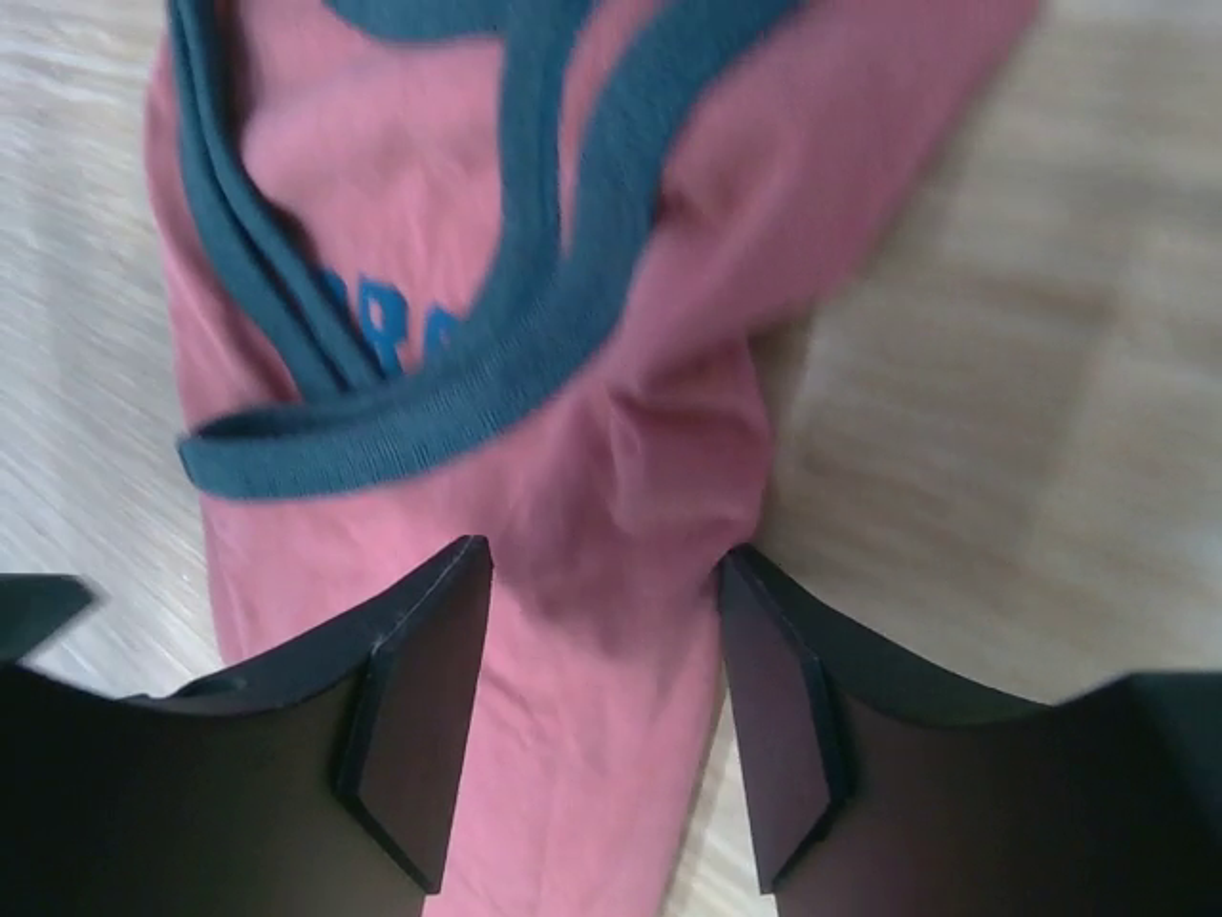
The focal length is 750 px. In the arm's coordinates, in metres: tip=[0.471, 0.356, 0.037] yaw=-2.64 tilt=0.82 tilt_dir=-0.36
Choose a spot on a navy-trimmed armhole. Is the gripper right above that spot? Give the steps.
Navy-trimmed armhole: at (545, 310)
Going straight down, the gripper lands at: (599, 547)
Offset right in the picture ≈ -0.013 m
Offset up in the picture ≈ 0.046 m
Picture right, in the arm's axes = (cos(yaw), sin(yaw)) = (cos(-2.64), sin(-2.64)) = (-0.877, -0.481)
Picture up, in the arm's axes = (-sin(yaw), cos(yaw)) = (0.481, -0.877)
Move = offset right × picture right + offset up × picture up = -0.013 × (-0.877, -0.481) + 0.046 × (0.481, -0.877) = (0.034, -0.034) m
Target = tip + move = (0.471, 0.356) + (0.034, -0.034) = (0.505, 0.322) m
Length of the move = √(0.034² + (-0.034)²) = 0.048 m
Lined up (within 0.02 m)? 0.048 ≥ 0.02, so no
